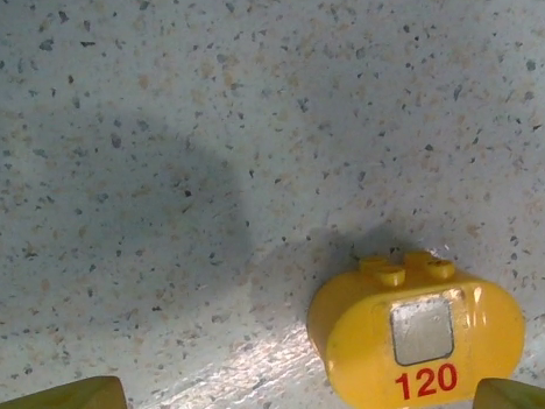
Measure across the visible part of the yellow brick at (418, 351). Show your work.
Actual size ≈ 4.9 cm
Endpoints: (405, 256), (427, 407)
Apparent size = √((427 − 405)² + (407 − 256)²) = 153 px
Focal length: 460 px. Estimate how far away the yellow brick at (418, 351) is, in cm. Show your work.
Depth = focal length × actual size / apparent size = 460 × 4.9 / 153 = 14.7 cm
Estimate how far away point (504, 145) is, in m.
0.16
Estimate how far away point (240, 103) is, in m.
0.15
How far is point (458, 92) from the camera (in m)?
0.16
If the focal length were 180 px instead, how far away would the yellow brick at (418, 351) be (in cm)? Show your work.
Depth = focal length × actual size / apparent size = 180 × 4.9 / 153 = 5.8 cm
